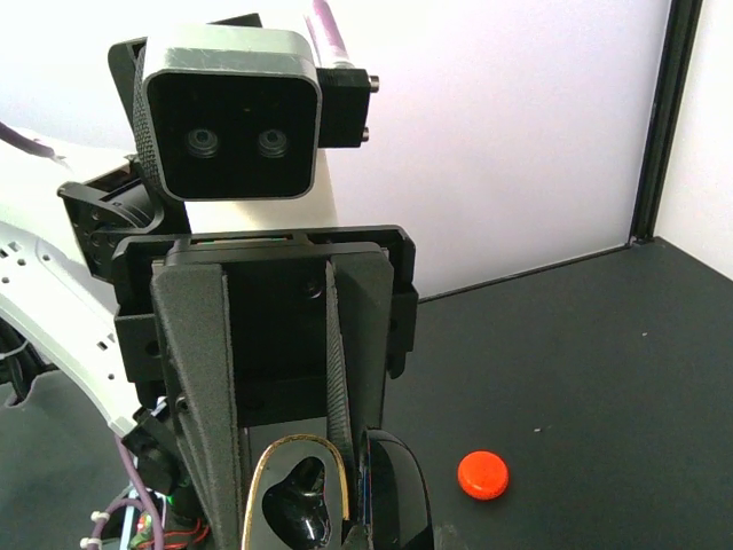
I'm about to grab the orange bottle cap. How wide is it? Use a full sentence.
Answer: The breadth of the orange bottle cap is about 0.047 m.
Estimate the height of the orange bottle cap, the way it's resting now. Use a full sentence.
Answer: The orange bottle cap rises 0.019 m from the tabletop.
